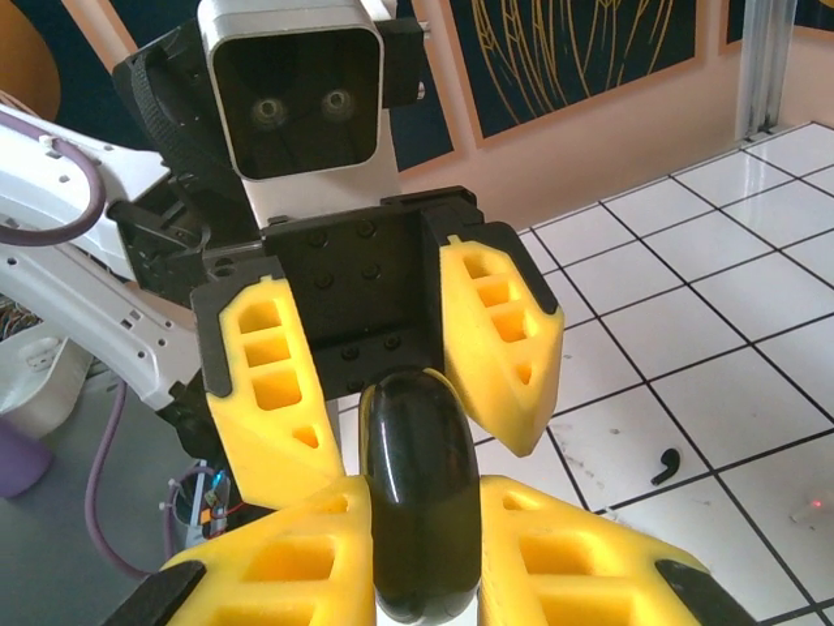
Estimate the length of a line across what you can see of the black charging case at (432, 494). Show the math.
True size: about 1.7 cm
Edges: (372, 502), (479, 488)
Size in pixels = sqrt((479 - 372)^2 + (502 - 488)^2) = 108 px
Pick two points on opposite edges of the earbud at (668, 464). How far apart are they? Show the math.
True size: about 3.1 cm
Edges: (660, 484), (676, 448)
Size in pixels = sqrt((676 - 660)^2 + (484 - 448)^2) = 39 px
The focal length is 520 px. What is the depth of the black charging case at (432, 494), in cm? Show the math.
Depth = focal length * true size / size in pixels = 520 * 1.7 / 108 = 8.2 cm
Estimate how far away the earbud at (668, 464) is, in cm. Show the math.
Depth = focal length * true size / size in pixels = 520 * 3.1 / 39 = 41.3 cm
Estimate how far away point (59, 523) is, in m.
0.572
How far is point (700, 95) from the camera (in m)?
0.728
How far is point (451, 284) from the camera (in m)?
0.147
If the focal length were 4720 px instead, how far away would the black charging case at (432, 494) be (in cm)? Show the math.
Depth = focal length * true size / size in pixels = 4720 * 1.7 / 108 = 74.3 cm
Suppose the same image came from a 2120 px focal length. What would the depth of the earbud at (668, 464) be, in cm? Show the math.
Depth = focal length * true size / size in pixels = 2120 * 3.1 / 39 = 168.5 cm
